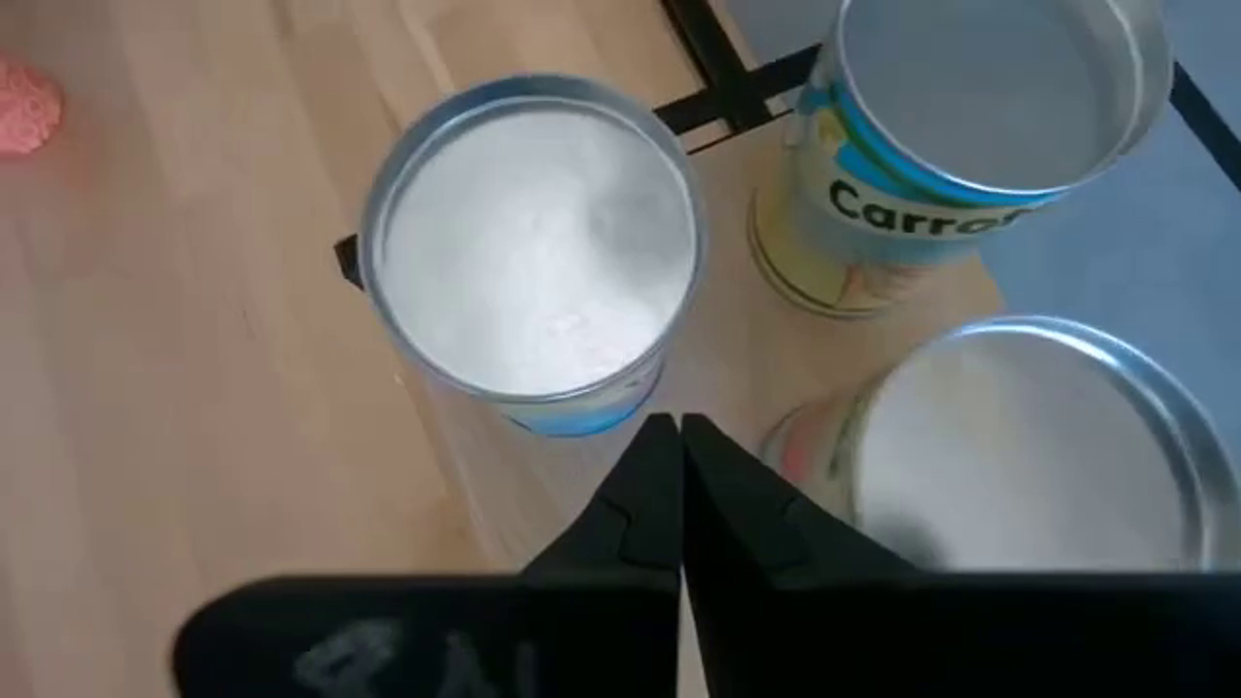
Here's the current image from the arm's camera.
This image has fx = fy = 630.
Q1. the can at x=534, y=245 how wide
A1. 6.6 centimeters

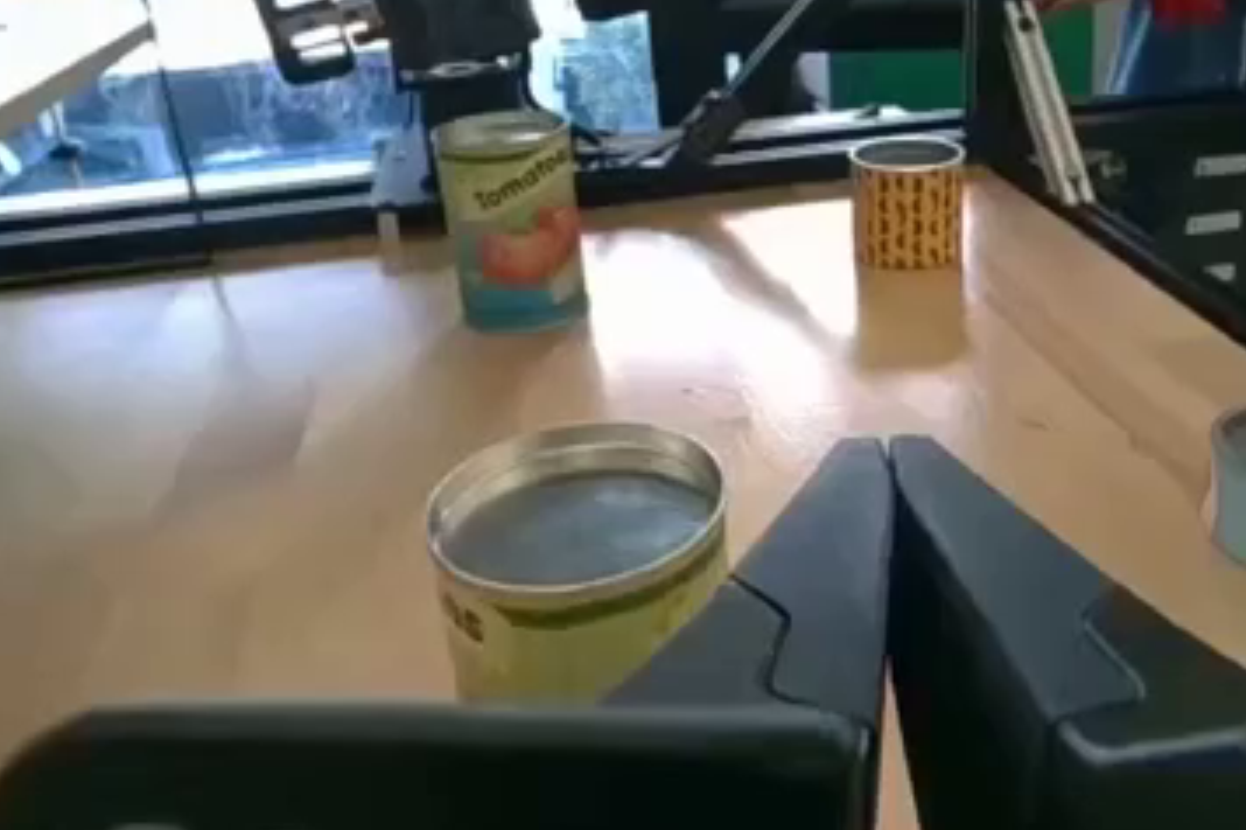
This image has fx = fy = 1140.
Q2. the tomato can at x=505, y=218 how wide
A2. 6.5 centimeters

